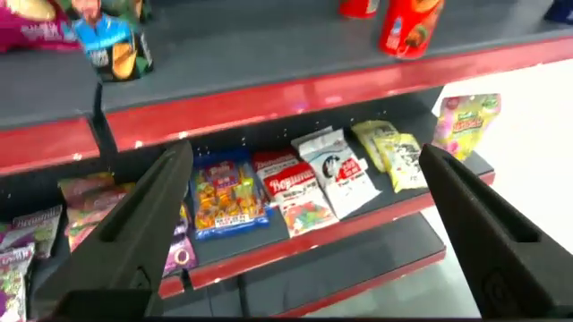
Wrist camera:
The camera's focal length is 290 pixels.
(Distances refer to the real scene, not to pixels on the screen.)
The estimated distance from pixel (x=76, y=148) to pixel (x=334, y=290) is 90.5 cm.
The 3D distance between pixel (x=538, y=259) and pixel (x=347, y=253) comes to 105.4 cm.
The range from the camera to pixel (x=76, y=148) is 29.2 cm.
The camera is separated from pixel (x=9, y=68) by 34.5 cm.
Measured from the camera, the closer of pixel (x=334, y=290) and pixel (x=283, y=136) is pixel (x=283, y=136).
